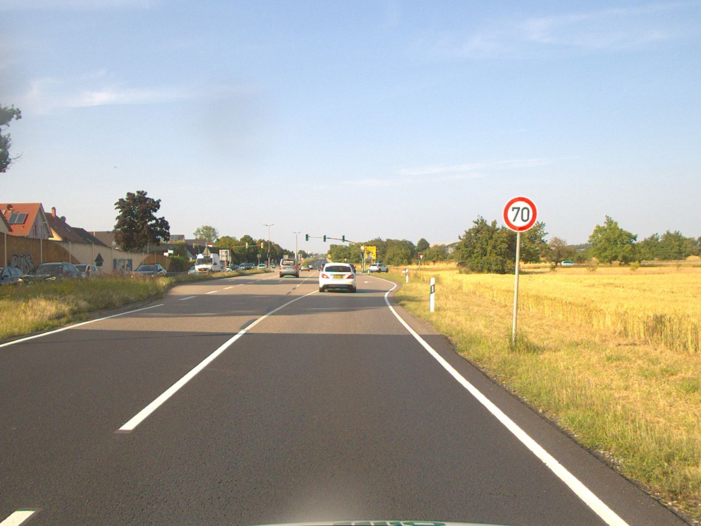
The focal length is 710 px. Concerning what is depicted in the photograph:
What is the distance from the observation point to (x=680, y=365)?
10.3 m

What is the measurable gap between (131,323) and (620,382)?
11658 millimetres

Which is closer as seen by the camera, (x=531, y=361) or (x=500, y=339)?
(x=531, y=361)

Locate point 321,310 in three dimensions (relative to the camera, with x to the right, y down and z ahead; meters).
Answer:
(-0.91, 1.44, 22.35)

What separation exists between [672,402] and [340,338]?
7543 mm

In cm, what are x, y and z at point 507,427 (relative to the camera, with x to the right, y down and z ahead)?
(150, 150, 679)

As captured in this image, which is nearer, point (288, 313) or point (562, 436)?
point (562, 436)

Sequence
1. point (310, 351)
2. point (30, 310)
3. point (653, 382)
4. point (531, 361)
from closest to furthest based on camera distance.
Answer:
1. point (653, 382)
2. point (531, 361)
3. point (310, 351)
4. point (30, 310)

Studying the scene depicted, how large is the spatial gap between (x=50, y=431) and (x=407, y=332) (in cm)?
994

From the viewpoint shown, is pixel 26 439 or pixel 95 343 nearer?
pixel 26 439

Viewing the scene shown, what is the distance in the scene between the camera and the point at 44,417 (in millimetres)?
6868

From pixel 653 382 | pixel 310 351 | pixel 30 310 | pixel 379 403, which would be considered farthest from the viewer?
pixel 30 310

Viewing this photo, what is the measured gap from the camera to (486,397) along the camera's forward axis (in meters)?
8.11

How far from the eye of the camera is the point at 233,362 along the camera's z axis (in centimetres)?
1054

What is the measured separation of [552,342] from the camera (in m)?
13.7

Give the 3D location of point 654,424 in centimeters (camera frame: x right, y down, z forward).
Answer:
(292, 148, 681)

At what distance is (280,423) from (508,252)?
64.8 m

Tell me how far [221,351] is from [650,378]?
261 inches

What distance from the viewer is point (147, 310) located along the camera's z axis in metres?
21.1

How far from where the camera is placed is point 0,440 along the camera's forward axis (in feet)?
19.7

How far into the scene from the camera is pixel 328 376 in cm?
952

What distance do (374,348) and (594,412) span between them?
5.85 m

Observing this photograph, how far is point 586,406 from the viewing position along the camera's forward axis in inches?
293
